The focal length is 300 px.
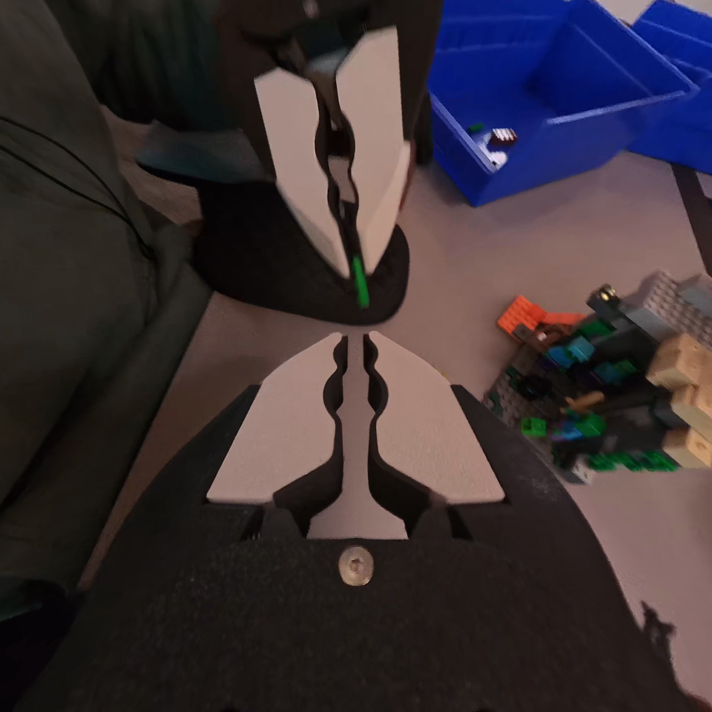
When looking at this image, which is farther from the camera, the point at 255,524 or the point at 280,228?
the point at 280,228

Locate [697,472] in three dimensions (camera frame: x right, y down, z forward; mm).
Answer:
(314, 107, 275)

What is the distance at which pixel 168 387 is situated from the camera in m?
0.216

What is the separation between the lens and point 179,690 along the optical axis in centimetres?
3.8

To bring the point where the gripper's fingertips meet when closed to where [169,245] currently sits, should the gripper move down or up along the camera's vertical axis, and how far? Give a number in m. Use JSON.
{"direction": "up", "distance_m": 0.074}

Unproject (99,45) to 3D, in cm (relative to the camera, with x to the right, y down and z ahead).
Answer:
(-20.3, -24.6, 23.7)

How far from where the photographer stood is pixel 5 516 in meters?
0.147

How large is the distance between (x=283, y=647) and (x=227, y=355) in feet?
0.699

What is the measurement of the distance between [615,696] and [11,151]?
0.892 feet

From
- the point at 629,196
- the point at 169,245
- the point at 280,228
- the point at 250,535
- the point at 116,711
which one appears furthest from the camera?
the point at 629,196

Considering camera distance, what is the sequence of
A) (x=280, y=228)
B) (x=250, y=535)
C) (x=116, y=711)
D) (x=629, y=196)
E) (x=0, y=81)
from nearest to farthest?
(x=116, y=711)
(x=250, y=535)
(x=0, y=81)
(x=280, y=228)
(x=629, y=196)

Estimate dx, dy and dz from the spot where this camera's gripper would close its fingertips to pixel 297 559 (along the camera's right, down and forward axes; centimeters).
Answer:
(-1.0, 4.3, -9.4)

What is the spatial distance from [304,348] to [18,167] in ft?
0.598

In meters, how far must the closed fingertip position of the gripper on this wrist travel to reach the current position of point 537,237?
0.326

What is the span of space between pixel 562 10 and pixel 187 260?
59.1 cm

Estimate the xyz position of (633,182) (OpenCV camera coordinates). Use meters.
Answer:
(0.406, -0.254, 0.437)

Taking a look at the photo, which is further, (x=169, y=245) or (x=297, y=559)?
(x=169, y=245)

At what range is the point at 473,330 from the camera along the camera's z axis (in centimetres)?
28.4

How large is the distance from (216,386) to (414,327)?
0.172 metres

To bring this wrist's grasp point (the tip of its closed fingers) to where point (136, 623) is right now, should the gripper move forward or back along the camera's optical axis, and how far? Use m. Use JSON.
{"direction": "back", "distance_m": 0.101}

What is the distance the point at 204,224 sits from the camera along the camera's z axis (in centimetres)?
25.1

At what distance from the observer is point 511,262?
0.328 meters

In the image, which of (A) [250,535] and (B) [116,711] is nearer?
(B) [116,711]

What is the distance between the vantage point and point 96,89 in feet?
0.866

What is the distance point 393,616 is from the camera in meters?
0.044

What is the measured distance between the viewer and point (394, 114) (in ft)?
0.403

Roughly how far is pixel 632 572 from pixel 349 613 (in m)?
0.311
